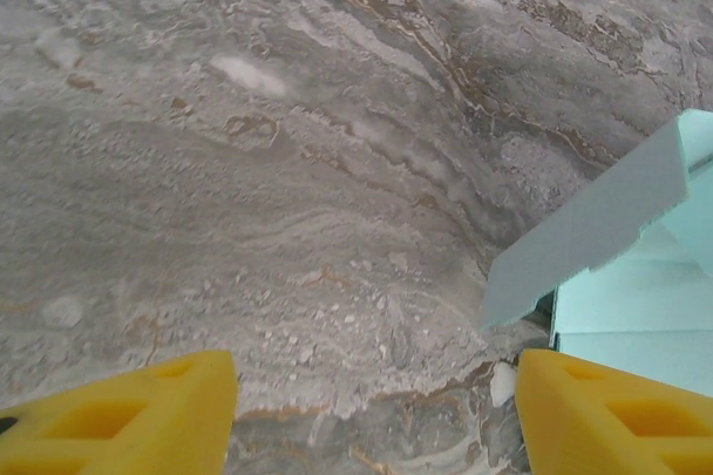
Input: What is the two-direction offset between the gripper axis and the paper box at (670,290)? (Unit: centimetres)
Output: Right 15.8 cm, down 7.6 cm.
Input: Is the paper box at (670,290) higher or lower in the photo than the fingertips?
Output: Higher.
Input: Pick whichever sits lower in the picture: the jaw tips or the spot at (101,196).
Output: The jaw tips.
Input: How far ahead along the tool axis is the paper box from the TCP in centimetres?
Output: 13.3 cm.
